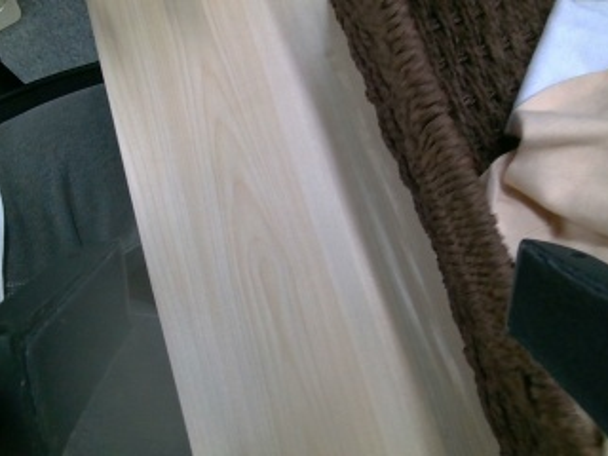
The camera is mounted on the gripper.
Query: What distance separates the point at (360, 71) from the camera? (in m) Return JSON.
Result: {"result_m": 0.253}
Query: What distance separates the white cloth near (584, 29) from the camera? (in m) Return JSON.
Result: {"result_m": 0.226}
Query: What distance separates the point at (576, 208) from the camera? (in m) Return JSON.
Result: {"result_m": 0.194}
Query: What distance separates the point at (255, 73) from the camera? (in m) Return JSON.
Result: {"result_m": 0.265}
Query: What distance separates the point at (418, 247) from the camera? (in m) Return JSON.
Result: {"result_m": 0.236}
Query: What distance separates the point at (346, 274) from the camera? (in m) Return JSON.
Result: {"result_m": 0.239}
